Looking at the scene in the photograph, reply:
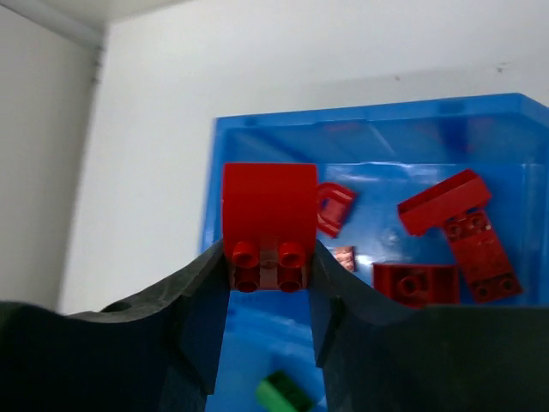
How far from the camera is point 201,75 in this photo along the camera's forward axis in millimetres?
438

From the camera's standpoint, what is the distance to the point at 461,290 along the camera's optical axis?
9.97 inches

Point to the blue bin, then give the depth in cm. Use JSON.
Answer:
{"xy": [480, 130], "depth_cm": 20.0}

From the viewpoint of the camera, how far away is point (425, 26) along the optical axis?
0.305 m

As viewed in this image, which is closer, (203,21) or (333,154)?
(333,154)

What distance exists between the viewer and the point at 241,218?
0.118 m

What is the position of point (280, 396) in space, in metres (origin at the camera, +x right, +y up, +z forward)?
(-0.002, -0.171, 0.296)

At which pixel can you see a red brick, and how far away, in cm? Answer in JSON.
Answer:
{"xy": [268, 210], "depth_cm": 11.7}

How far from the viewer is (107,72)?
545 millimetres

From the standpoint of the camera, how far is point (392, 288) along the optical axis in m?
0.254

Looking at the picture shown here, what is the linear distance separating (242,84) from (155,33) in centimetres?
20.2

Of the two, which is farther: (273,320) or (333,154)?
(333,154)

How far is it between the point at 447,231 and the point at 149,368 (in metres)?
0.244

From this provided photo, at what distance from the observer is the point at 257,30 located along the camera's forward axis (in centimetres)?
40.0

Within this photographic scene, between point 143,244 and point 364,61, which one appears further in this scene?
point 143,244

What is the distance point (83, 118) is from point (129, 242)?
0.948ft

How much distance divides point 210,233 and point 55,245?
471 mm

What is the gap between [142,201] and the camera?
465 mm

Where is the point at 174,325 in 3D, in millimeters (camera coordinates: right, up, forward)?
(-23, -27, 73)
